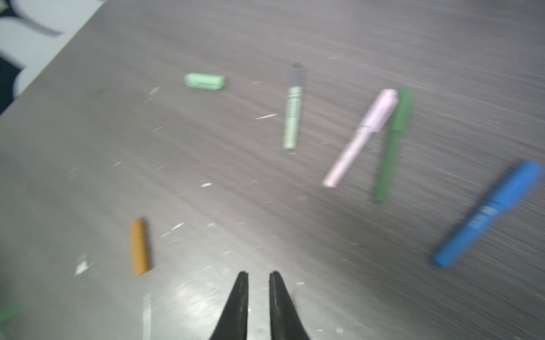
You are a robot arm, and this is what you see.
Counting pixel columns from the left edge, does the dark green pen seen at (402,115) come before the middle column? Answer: No.
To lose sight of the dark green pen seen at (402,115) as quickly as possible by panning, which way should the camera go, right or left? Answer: Left.
